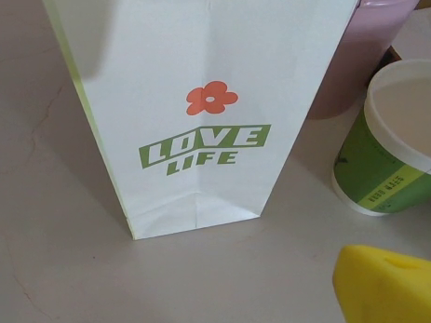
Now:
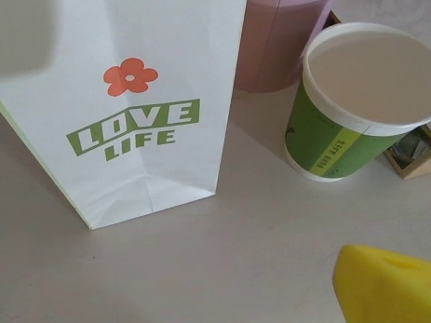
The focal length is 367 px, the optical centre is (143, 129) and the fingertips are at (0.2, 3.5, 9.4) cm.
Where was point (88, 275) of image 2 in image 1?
[129, 285]
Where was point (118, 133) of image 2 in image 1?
[184, 150]
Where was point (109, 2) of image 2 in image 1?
[211, 28]
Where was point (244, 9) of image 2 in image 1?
[335, 47]
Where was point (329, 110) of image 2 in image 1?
[392, 145]
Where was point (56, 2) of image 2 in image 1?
[164, 24]
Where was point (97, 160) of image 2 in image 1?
[159, 174]
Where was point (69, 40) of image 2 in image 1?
[166, 60]
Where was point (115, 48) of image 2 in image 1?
[205, 71]
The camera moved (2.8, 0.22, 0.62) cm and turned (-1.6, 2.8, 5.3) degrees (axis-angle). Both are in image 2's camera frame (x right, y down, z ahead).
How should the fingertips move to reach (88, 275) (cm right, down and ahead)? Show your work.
Same point in image 1: (129, 285)
Lens distortion: small
Corrected for the turn = (129, 285) rotated by (1.6, -2.8, -5.3) degrees = (125, 275)
Shift in x = 125 - 88 = 37 px
Pixels from centre = 125 - 143 = -18 px
Depth = (focal length · move right - pixels from centre · move ahead) / shift = (367 · 2.8 - (-18) · 0.62) / 37 = (1027.6 - (-11.16)) / 37 = 1038.76 / 37 = 28.1 cm
Right of the camera = (x - centre x) · depth / focal length = (88 - 143) · 28.1 / 367 = -4.2 cm
Down from the camera = (y - centre y) · depth / focal length = (275 - 129) · 28.1 / 367 = 11.2 cm
Offset = (right, down, depth) - fingertips = (-4.2, 11.2, 28.1) - (0.2, 3.5, 9.4) = (-4.4, 7.7, 18.7) cm
Would closing now pinch that exact spot? no
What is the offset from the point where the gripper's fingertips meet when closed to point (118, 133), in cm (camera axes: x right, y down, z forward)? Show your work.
Same point in image 1: (184, 150)
Lens distortion: small
Corrected for the turn = (184, 150) rotated by (1.6, -2.8, -5.3) degrees = (167, 137)
Shift in x = 167 - 118 = 49 px
Pixels from centre = 167 - 143 = 24 px
Depth = (focal length · move right - pixels from centre · move ahead) / shift = (367 · 2.8 - 24 · 0.62) / 49 = (1027.6 - 14.88) / 49 = 1012.72 / 49 = 20.7 cm
Right of the camera = (x - centre x) · depth / focal length = (118 - 143) · 20.7 / 367 = -1.4 cm
Down from the camera = (y - centre y) · depth / focal length = (133 - 129) · 20.7 / 367 = 0.2 cm
Offset = (right, down, depth) - fingertips = (-1.4, 0.2, 20.7) - (0.2, 3.5, 9.4) = (-1.6, -3.3, 11.3) cm
Would closing now pinch that exact spot? no
